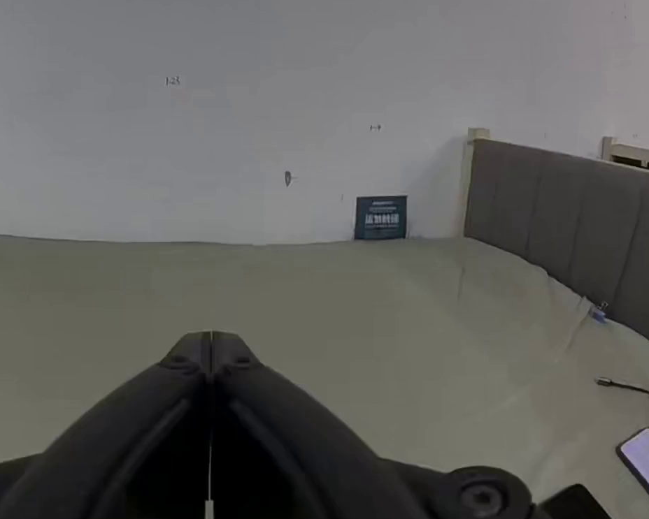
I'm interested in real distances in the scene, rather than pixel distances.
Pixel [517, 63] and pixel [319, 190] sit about 86.4 cm from each other.
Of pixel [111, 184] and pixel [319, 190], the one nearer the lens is pixel [111, 184].
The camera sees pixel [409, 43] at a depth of 110.4 cm.
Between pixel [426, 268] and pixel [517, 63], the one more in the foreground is pixel [426, 268].
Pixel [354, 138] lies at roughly 116.5 cm from the camera.
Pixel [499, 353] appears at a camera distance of 65.8 cm.
